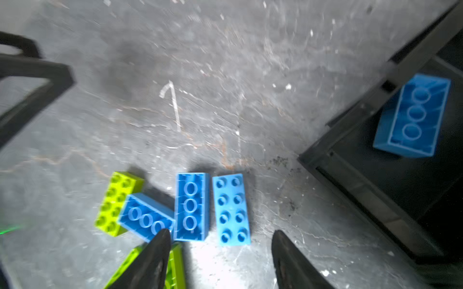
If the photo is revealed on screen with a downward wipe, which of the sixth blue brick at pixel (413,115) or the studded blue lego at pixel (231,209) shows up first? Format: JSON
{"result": "the sixth blue brick"}
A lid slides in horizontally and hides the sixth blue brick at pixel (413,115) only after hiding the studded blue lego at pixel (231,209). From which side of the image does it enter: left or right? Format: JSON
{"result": "left"}
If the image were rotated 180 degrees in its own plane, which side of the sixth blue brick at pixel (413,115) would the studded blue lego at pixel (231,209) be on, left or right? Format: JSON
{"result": "right"}
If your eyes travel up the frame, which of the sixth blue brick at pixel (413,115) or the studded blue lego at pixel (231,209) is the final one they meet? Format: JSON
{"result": "the sixth blue brick"}
